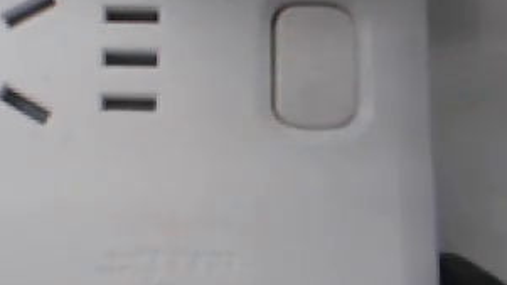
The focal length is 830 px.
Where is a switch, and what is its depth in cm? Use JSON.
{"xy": [317, 75], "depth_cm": 11.0}
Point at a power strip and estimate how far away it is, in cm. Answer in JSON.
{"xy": [170, 248], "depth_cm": 10.4}
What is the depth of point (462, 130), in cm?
14.0
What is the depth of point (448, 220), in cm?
13.7
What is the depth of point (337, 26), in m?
0.112
